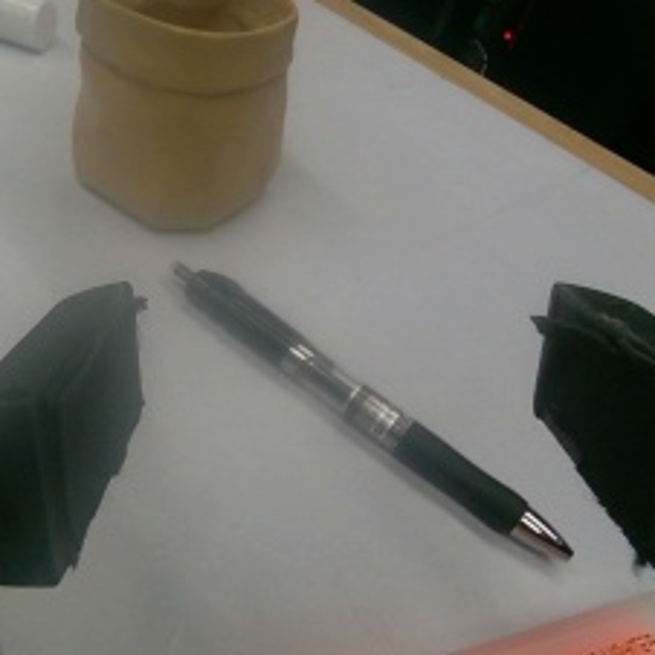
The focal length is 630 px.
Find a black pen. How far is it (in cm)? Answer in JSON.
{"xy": [372, 410], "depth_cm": 18.9}
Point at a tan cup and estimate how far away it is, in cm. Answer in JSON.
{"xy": [184, 94], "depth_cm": 20.0}
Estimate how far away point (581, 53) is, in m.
1.644
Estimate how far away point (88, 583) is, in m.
0.141
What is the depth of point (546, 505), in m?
0.188
